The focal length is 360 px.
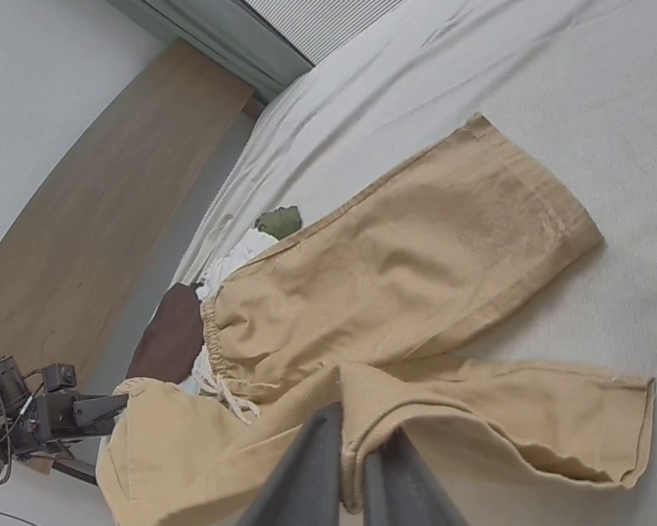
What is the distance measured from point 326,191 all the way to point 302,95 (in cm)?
64.6

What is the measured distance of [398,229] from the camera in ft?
1.245

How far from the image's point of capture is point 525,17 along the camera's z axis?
384 mm

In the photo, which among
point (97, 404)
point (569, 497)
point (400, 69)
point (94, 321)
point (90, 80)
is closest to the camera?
point (569, 497)

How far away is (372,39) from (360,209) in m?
0.702

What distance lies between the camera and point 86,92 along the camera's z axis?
3.387ft

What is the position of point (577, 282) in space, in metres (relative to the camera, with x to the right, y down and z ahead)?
(0.167, 0.017, 0.212)

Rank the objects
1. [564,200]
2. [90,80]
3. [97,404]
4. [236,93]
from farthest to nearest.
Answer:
[236,93], [90,80], [97,404], [564,200]

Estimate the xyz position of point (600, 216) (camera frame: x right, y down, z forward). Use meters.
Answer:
(0.195, -0.029, 0.216)

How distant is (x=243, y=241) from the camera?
655 millimetres

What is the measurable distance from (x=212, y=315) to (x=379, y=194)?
0.955 feet

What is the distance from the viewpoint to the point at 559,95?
29.0 centimetres

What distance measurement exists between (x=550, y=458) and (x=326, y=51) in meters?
1.410

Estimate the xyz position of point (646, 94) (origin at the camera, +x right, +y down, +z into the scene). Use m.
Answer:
(0.264, -0.133, 0.213)

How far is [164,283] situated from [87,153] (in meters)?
0.476

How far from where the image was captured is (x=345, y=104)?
725 millimetres

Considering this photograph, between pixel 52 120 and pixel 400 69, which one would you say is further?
pixel 52 120

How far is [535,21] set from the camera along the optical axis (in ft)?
1.195

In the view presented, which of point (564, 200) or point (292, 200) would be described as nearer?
point (564, 200)

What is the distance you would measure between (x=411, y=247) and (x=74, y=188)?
41.21 inches

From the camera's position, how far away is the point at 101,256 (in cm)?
96.0

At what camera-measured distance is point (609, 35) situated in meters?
0.262

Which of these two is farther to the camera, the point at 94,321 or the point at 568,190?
the point at 94,321
